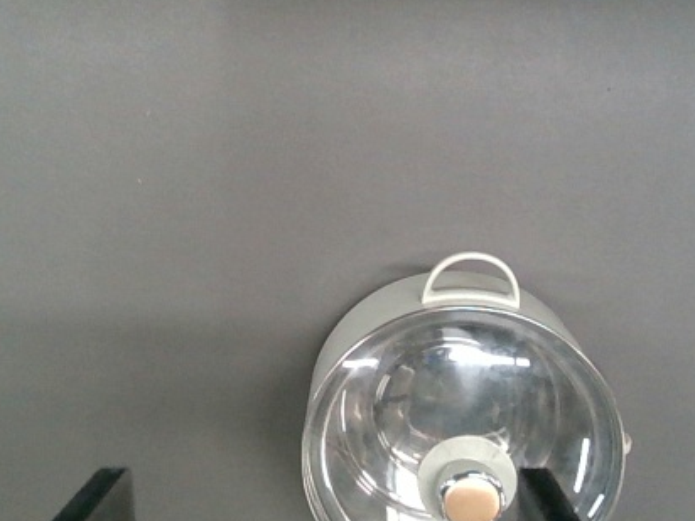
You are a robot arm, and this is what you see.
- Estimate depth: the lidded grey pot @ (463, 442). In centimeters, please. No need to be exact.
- about 45 cm
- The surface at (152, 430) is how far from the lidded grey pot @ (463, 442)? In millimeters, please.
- about 327 mm
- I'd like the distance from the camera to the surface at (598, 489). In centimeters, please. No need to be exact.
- about 51 cm
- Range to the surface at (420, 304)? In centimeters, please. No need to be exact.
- about 48 cm
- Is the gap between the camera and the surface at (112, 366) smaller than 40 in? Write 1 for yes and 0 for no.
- 1
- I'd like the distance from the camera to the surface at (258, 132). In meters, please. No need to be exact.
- about 0.58 m
